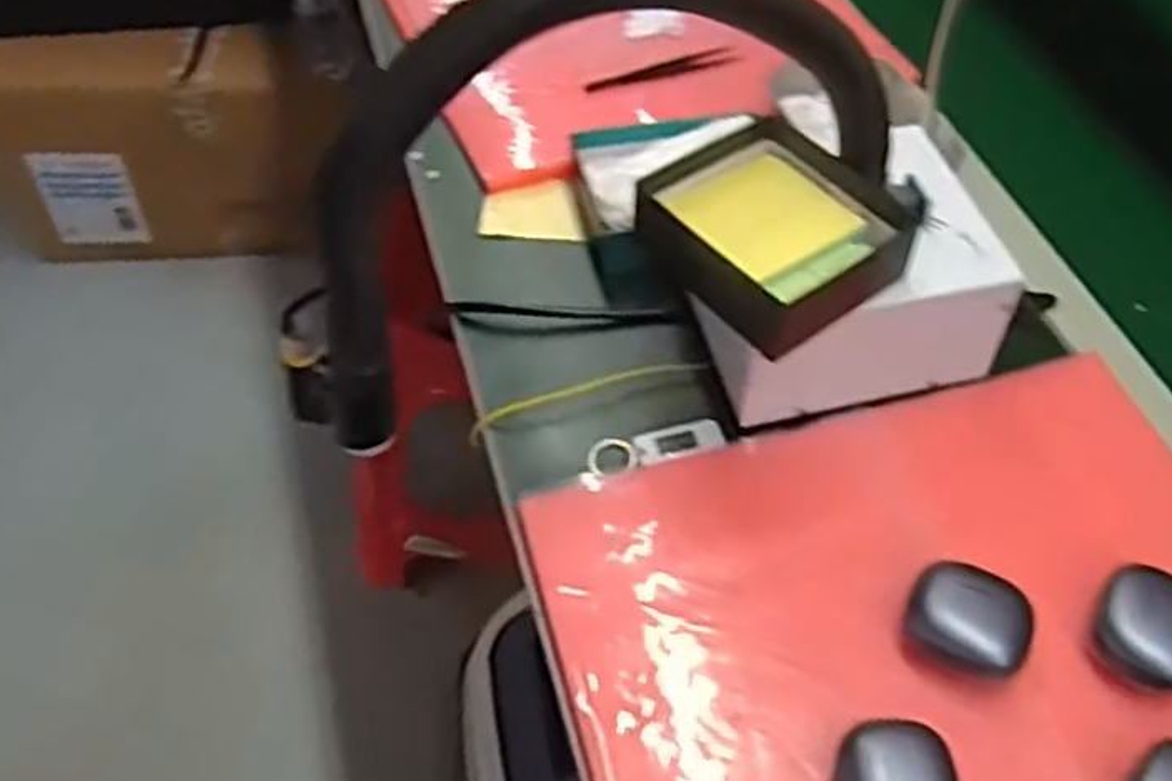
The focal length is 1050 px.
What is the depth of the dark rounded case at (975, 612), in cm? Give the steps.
Endpoints: (908, 598), (1032, 639)
Real span ≈ 6.1 cm
Apparent span = √((1032 − 908)² + (639 − 598)²) = 131 px
Distance from the camera = focal length × real span ÷ apparent span = 1050 × 6.1 ÷ 131 = 48.9 cm
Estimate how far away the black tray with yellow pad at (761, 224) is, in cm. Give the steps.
Endpoints: (636, 229), (919, 205)
Real span ≈ 14.3 cm
Apparent span = √((919 − 636)² + (229 − 205)²) = 284 px
Distance from the camera = focal length × real span ÷ apparent span = 1050 × 14.3 ÷ 284 = 52.9 cm
